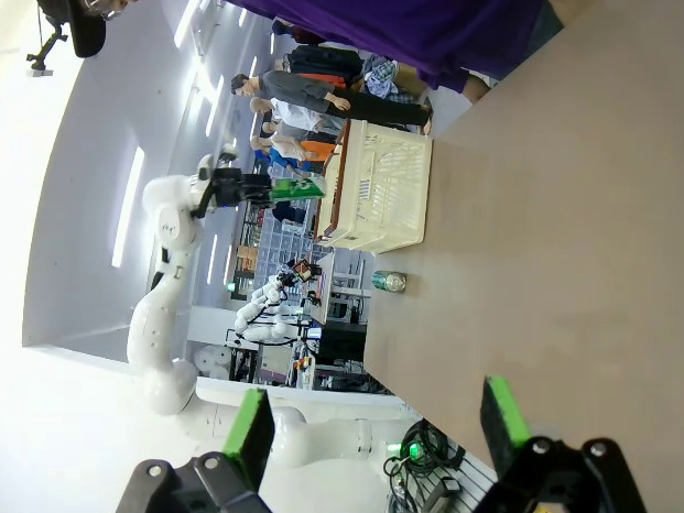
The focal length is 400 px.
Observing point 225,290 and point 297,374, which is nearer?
point 297,374

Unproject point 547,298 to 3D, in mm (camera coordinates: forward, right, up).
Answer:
(427, 242, -48)

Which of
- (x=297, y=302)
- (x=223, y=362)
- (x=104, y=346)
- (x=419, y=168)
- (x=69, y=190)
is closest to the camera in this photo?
(x=419, y=168)

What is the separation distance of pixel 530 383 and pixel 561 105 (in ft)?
1.14

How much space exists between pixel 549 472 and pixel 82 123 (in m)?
2.88

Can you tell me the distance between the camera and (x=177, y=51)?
3.49m

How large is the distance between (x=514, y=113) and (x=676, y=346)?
1.400ft

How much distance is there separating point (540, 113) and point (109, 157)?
117.88 inches

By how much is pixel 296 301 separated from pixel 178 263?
3.08m

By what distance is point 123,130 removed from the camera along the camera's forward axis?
2756 mm

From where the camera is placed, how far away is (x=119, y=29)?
91.18 inches

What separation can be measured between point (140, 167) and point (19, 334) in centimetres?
188.8

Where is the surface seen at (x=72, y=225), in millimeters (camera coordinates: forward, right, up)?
(2222, -1776, 220)

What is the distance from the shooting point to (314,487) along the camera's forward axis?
5.651 ft

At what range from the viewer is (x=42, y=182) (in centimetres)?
184.5

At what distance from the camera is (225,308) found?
5604 millimetres

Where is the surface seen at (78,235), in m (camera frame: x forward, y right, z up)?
(2.324, -1.793, 0.159)

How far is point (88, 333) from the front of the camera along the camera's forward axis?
2.52 metres

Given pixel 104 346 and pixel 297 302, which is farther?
pixel 297 302

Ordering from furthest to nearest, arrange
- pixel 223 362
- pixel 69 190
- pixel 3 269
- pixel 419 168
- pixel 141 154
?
pixel 223 362 → pixel 141 154 → pixel 69 190 → pixel 3 269 → pixel 419 168

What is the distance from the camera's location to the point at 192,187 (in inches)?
32.96

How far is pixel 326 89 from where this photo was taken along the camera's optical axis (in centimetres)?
299.8

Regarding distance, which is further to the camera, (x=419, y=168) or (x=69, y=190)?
(x=69, y=190)
